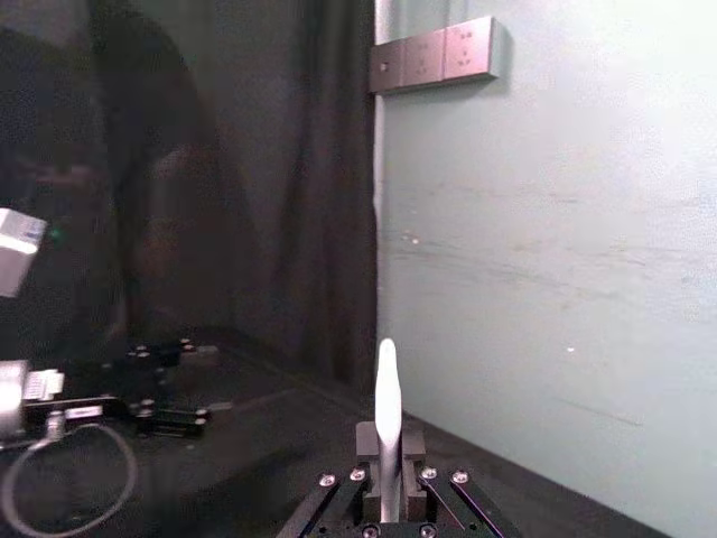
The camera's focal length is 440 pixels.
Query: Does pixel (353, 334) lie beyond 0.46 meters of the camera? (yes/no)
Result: yes
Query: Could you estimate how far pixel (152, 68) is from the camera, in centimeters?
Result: 74.9 centimeters
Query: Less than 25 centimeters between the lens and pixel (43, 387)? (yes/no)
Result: no
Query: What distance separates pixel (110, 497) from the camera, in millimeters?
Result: 408 millimeters
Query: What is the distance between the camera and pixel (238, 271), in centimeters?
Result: 89.8 centimeters
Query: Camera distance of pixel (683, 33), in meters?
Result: 0.571 meters
